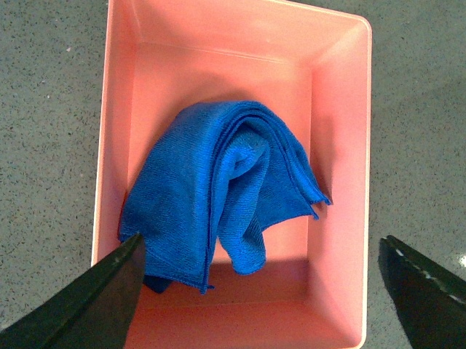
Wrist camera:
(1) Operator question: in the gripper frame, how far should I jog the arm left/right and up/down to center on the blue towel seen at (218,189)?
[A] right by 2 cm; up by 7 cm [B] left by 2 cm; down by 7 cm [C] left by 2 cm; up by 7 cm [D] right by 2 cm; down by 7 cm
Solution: B
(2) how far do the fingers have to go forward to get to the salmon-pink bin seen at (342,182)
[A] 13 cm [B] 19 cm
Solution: B
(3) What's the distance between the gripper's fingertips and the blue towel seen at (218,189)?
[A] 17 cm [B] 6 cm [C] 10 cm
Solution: A
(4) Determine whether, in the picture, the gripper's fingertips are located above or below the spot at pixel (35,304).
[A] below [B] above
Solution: B
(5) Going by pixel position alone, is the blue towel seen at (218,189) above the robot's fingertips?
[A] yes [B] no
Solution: A
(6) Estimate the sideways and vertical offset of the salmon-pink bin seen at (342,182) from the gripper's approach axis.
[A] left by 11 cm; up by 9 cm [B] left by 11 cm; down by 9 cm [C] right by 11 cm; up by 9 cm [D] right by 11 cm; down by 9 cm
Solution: D
